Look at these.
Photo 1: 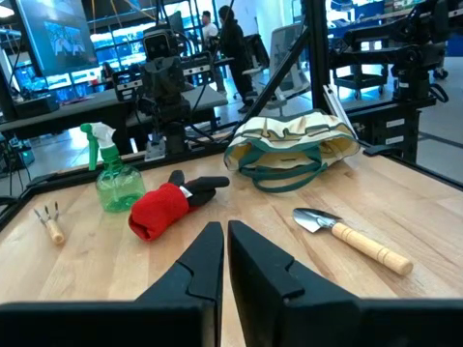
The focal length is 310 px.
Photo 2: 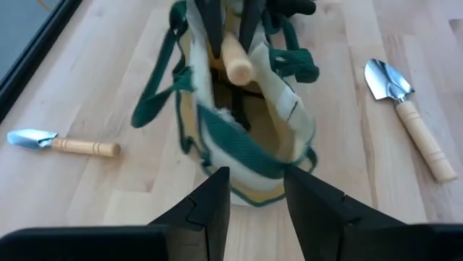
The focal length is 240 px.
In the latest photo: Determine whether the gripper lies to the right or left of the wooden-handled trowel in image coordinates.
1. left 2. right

1

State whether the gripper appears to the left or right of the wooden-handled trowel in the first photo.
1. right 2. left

2

